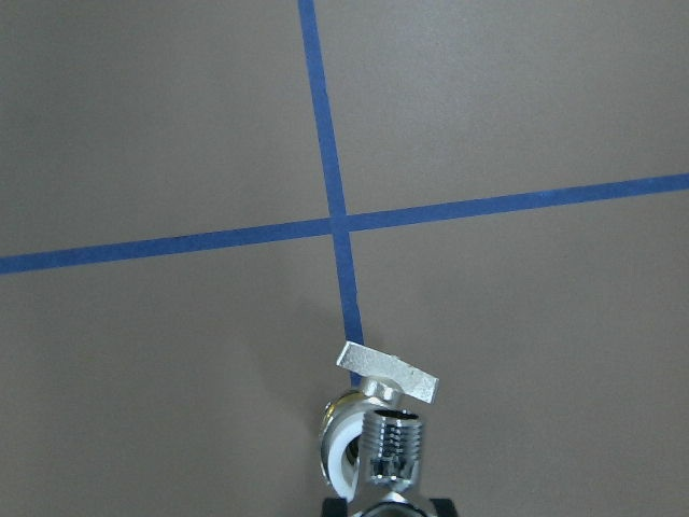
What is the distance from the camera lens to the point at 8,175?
293 mm

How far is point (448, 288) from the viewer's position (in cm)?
29.1

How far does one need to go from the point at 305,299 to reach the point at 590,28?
0.821 feet

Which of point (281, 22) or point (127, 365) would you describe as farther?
point (281, 22)

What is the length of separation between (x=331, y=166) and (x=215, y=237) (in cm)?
8.0

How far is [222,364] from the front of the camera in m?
0.281

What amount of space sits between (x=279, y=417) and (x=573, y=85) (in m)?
0.269

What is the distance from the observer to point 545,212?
0.299 m

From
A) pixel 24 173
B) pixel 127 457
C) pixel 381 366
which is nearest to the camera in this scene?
pixel 381 366

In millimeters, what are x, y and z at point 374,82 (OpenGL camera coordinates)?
(18, 108, -307)

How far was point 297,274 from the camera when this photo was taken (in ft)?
0.949

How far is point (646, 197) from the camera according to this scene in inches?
11.89

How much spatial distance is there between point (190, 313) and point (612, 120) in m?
0.282

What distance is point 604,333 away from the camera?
0.951 ft

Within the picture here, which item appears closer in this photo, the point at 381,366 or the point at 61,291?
the point at 381,366

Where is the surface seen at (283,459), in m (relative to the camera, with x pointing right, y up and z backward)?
(-0.034, -0.112, -0.275)

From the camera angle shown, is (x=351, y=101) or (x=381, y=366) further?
(x=351, y=101)

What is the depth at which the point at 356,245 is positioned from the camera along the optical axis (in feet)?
0.961

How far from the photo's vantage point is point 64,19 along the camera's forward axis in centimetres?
30.7

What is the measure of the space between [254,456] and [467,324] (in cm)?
14.1

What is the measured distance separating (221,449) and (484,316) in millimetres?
167

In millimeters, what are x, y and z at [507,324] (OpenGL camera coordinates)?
(95, -40, -289)

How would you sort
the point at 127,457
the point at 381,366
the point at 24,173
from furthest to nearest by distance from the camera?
the point at 24,173 → the point at 127,457 → the point at 381,366
